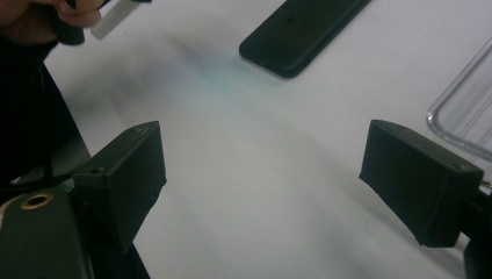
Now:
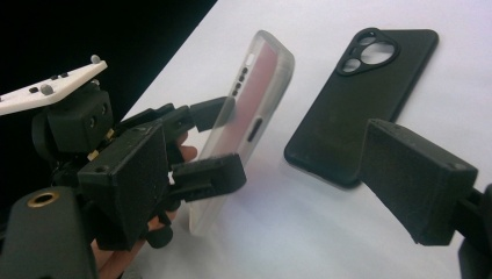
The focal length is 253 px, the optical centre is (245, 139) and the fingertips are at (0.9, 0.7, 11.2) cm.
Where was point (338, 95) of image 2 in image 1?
[299, 3]
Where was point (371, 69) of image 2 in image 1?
out of view
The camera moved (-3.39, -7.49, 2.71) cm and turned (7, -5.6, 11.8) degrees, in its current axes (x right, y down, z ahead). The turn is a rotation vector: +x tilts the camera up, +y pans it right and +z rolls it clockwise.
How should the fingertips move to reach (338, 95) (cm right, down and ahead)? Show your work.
Same point in image 1: (299, 3)
Lens distortion: small
Without the rotation = (299, 3) rotated by (-7, 5.6, -11.8) degrees = (296, 28)
Parallax in y = 28 - 95 = -67 px
Pixels from centre = 28 - 139 = -111 px
Depth = (focal length * move down - pixels from centre * move ahead) / parallax = (253 * (-7.49) - (-111) * 2.71) / (-67) = (-1894.97 - (-300.81)) / (-67) = -1594.16 / (-67) = 23.8 cm
Right of the camera = (x - centre x) * depth / focal length = (338 - 245) * 23.8 / 253 = 8.7 cm
Down from the camera = (y - centre y) * depth / focal length = (95 - 139) * 23.8 / 253 = -4.1 cm
Offset = (right, down, depth) - fingertips = (8.7, -4.1, 23.8) - (0.9, 0.7, 11.2) = (7.8, -4.8, 12.6) cm
Is that point where the fingertips would close? no
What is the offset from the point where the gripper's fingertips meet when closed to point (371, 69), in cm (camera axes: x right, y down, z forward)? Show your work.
Same point in image 1: out of view, so can't triangulate
Depth ~ 23.4 cm
Right of the camera = (x - centre x) * depth / focal length = (371 - 245) * 23.4 / 253 = 11.7 cm
Down from the camera = (y - centre y) * depth / focal length = (69 - 139) * 23.4 / 253 = -6.5 cm
Offset = (right, down, depth) - fingertips = (11.7, -6.5, 23.4) - (0.9, 0.7, 11.2) = (10.8, -7.2, 12.2) cm
Is that point where the fingertips would close? no
